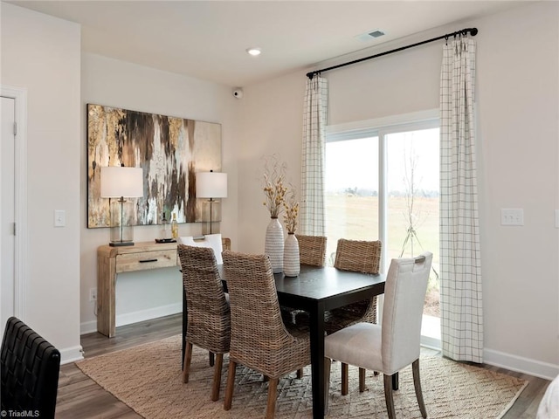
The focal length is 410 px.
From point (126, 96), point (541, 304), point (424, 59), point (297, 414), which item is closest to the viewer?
point (297, 414)

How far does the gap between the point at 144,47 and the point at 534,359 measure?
4.35 meters

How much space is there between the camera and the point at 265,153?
5.26 meters

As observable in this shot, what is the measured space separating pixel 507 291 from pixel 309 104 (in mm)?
2690

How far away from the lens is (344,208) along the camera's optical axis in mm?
4500

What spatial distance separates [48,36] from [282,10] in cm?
190

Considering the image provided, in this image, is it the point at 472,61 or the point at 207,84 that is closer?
the point at 472,61

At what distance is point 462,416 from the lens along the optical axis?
8.21ft

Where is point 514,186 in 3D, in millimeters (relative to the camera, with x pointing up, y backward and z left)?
(181, -3223, -1835)

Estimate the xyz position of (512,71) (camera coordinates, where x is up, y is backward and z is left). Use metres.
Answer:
(1.08, -3.22, -1.82)

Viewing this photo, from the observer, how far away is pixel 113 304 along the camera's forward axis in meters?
4.05

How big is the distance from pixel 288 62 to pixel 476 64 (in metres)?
1.93

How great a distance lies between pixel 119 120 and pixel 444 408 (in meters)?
3.97

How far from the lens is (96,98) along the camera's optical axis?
168 inches

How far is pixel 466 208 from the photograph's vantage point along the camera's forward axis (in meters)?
3.38

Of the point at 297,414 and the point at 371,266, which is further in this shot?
the point at 371,266

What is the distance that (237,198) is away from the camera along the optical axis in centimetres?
565

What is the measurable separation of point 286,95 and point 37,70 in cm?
265

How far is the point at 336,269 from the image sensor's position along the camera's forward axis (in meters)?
3.32

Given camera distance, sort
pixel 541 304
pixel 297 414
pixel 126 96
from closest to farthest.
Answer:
pixel 297 414 < pixel 541 304 < pixel 126 96

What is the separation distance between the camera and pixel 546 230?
3.07m

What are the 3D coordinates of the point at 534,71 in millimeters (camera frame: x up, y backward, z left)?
(1045, -3109, -1929)

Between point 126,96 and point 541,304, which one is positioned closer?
point 541,304
